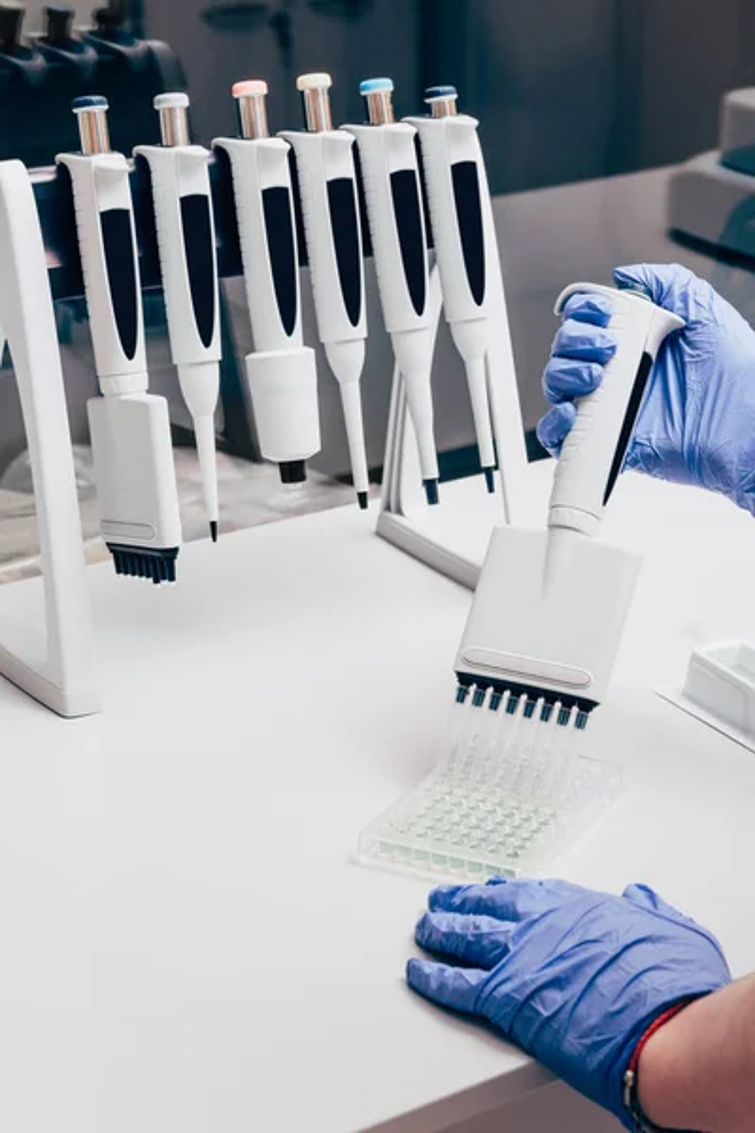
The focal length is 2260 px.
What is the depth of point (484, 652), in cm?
114.7
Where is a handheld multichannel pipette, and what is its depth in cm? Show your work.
Pixel: (535, 658)
Opposite edges: (467, 873), (648, 301)
Size in the image = sqrt((648 - 467)**2 + (873 - 301)**2) = 600 px
Real size ~ 30.7 cm
Distance from the camera = focal length * real size / size in the image = 2260 * 30.7 / 600 = 115.6 cm
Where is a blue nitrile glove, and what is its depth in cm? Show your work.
Pixel: (567, 969)
Opposite edges: (419, 943), (729, 980)
Size in the image = sqrt((729 - 419)**2 + (980 - 943)**2) = 312 px
Real size ~ 14.1 cm
Distance from the camera = focal length * real size / size in the image = 2260 * 14.1 / 312 = 102.1 cm
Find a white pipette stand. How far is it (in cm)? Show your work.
Pixel: (499, 410)
Opposite edges: (435, 569), (472, 119)
Size in the image = sqrt((472 - 435)**2 + (569 - 119)**2) = 452 px
Real size ~ 29.0 cm
Distance from the camera = focal length * real size / size in the image = 2260 * 29.0 / 452 = 145.0 cm
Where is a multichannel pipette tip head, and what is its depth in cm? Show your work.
Pixel: (525, 703)
Opposite edges: (457, 690), (589, 716)
Size in the image = sqrt((589 - 457)**2 + (716 - 690)**2) = 135 px
Real size ~ 6.9 cm
Distance from the camera = focal length * real size / size in the image = 2260 * 6.9 / 135 = 115.5 cm
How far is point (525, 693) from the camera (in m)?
1.149
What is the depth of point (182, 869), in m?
1.122
